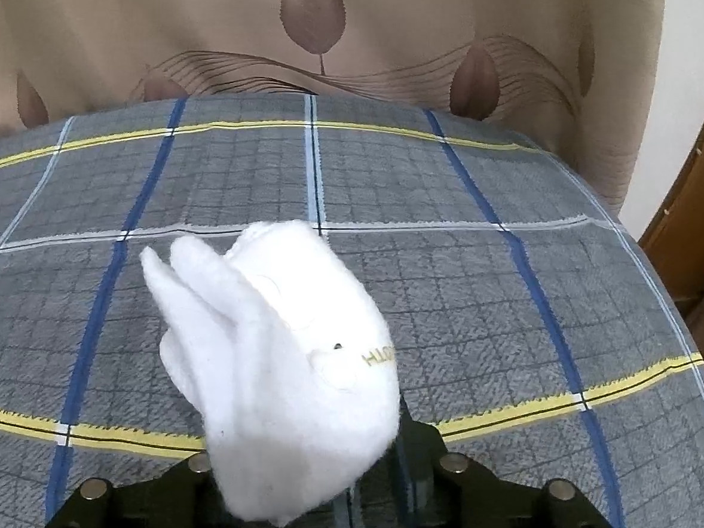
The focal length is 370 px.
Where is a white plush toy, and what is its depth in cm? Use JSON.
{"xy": [275, 343], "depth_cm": 7.5}
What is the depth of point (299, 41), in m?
0.242
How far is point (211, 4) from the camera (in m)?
0.204
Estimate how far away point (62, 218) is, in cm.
18.1
